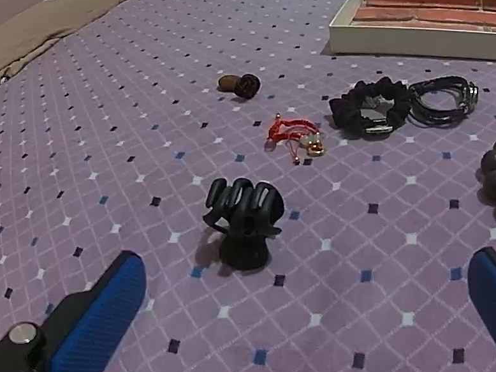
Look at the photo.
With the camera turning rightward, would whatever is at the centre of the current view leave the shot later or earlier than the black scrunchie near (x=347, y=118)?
Earlier.
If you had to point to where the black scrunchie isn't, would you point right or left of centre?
Left.
